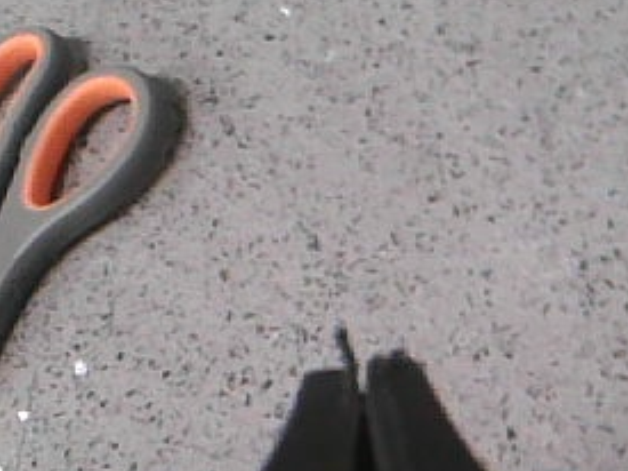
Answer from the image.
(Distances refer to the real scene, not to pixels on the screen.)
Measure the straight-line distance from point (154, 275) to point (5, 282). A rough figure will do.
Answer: about 0.04 m
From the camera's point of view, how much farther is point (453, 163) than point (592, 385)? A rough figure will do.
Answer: about 0.04 m
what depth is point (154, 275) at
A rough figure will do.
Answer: about 0.29 m
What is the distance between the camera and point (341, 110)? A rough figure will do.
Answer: about 0.29 m
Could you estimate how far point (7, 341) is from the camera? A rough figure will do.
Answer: about 0.30 m
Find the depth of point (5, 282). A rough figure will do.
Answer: about 0.30 m
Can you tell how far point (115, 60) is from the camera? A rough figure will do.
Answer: about 0.33 m
